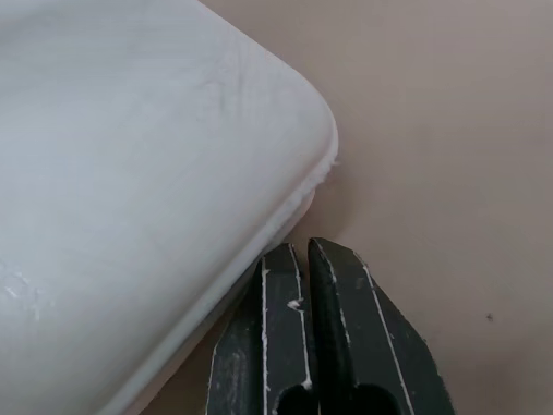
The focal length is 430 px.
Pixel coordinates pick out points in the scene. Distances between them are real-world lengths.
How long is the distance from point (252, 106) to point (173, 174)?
22mm

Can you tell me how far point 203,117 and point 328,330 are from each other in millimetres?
46

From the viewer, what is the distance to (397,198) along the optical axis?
0.355 ft

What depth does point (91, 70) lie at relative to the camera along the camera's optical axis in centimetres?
8.8

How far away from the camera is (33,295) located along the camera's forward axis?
0.065 metres

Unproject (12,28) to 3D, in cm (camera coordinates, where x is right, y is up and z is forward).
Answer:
(-5.8, 3.9, 9.1)

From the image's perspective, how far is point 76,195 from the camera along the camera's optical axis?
7.4 centimetres

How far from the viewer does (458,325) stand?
0.315 ft

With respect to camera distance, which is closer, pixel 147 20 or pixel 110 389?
pixel 110 389

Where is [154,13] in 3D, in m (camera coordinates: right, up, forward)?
(-0.028, 0.044, 0.097)

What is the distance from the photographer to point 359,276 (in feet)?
0.238

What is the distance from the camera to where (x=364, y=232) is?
10.3cm

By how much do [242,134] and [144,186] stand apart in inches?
0.83

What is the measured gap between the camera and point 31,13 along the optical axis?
9.4cm

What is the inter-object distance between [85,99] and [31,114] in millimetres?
11

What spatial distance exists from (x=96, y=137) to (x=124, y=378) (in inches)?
1.72

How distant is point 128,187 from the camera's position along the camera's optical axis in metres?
0.076

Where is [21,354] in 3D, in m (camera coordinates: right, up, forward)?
(-0.038, -0.022, 0.062)

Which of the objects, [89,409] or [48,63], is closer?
[89,409]

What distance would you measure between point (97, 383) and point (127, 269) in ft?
0.058

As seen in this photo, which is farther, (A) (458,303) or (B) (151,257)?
(A) (458,303)
